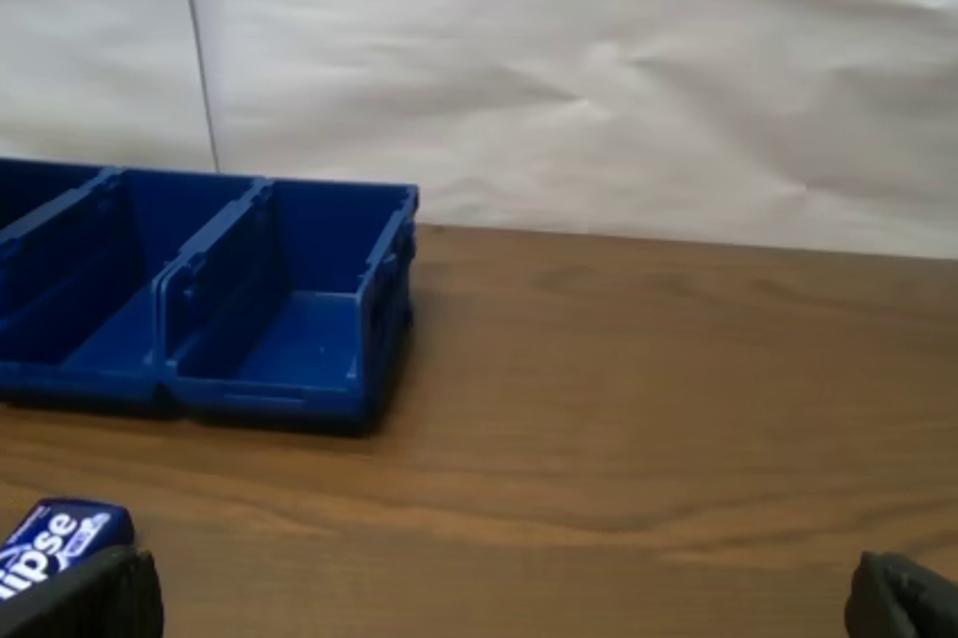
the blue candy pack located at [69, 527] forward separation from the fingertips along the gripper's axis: 13.9cm
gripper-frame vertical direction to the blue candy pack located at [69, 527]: Down
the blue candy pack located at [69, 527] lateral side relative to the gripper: Left
